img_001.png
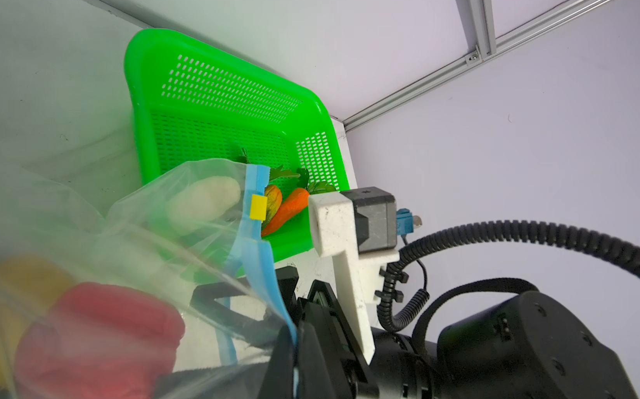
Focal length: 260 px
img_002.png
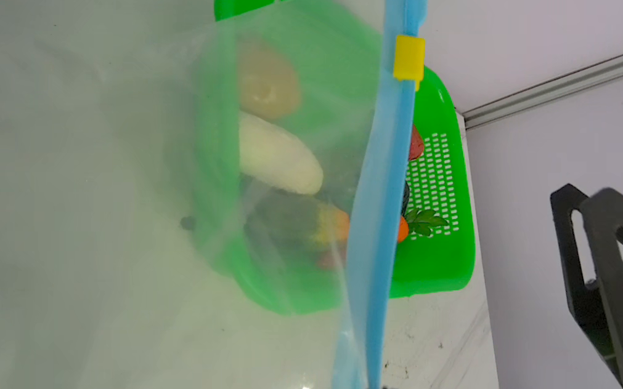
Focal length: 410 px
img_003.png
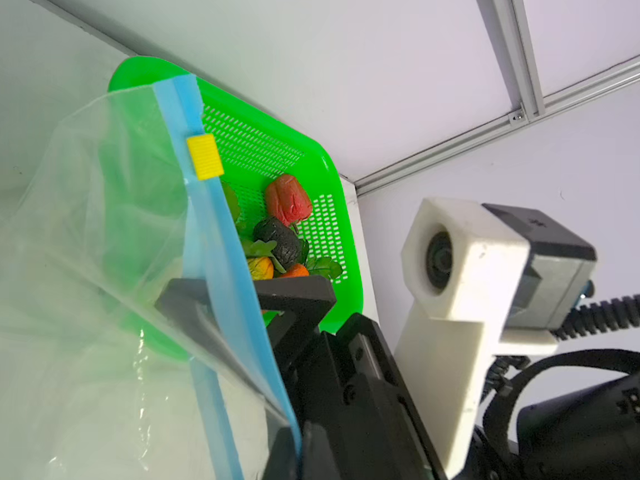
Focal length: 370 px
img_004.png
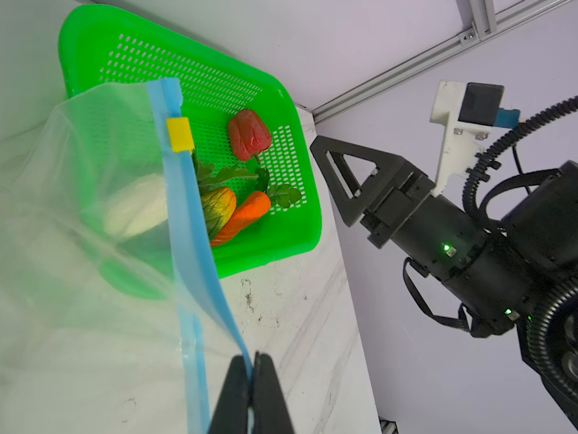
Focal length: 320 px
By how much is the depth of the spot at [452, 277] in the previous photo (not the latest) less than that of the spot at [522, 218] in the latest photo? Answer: 13.8 cm
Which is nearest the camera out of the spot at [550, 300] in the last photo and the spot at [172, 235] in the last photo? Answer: the spot at [172, 235] in the last photo
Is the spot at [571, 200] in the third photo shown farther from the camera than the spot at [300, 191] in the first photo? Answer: yes
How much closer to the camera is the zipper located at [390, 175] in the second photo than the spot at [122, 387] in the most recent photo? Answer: 21.4 cm
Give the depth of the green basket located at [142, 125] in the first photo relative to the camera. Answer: 22.6 cm
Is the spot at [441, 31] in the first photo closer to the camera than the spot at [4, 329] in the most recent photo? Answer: no
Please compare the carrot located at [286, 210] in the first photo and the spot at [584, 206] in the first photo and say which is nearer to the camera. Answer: the carrot located at [286, 210] in the first photo
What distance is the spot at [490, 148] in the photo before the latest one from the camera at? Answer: 80.1 cm
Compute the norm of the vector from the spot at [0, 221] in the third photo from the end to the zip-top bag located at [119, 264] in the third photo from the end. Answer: 7.1 cm
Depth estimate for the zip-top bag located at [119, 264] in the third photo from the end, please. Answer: 32.3 cm
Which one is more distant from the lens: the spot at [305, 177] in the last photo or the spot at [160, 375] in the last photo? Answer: the spot at [305, 177] in the last photo
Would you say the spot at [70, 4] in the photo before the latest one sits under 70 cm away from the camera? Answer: yes
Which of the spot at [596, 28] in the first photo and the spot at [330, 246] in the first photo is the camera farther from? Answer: the spot at [596, 28] in the first photo
